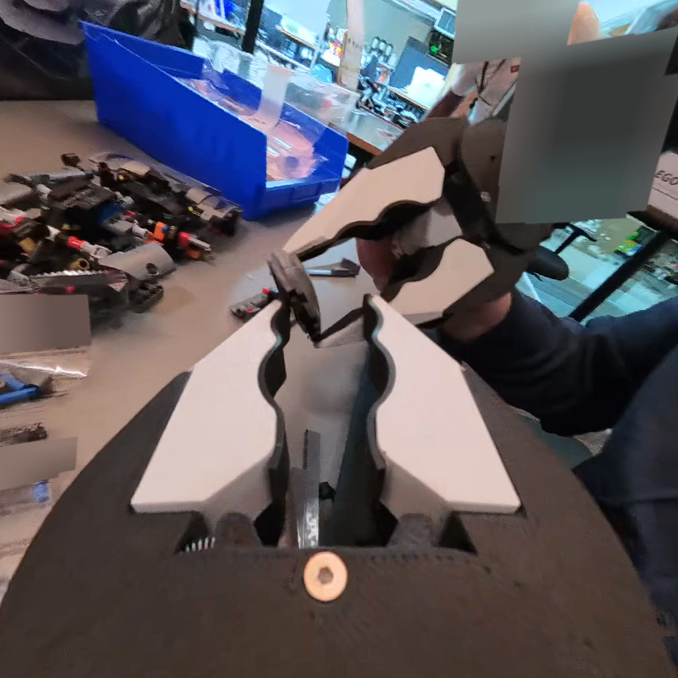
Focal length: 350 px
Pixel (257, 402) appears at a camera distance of 83 mm.
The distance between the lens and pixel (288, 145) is 498 mm.
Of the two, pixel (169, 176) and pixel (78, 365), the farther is pixel (169, 176).
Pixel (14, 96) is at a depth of 406 mm.
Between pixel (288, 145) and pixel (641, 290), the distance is 4284 mm.
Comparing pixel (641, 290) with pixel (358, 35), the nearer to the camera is pixel (358, 35).
